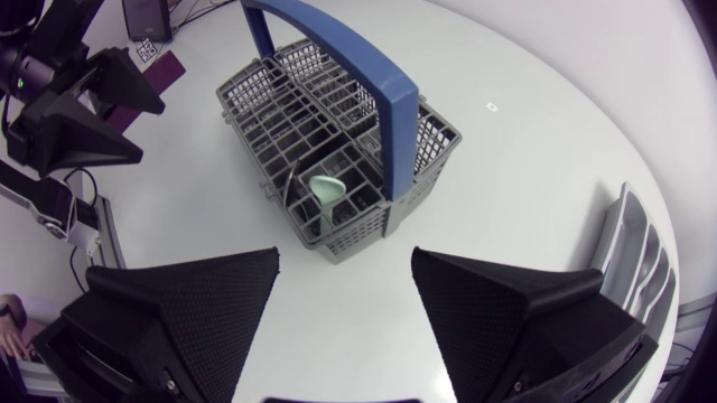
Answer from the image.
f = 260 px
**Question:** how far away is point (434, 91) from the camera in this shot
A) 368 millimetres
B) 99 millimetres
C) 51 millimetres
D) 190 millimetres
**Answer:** A

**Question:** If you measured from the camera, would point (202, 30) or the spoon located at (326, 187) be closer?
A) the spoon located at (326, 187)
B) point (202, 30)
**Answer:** A

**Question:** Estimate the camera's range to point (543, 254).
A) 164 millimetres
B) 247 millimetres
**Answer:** B

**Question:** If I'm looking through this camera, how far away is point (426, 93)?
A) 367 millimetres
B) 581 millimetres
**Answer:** A

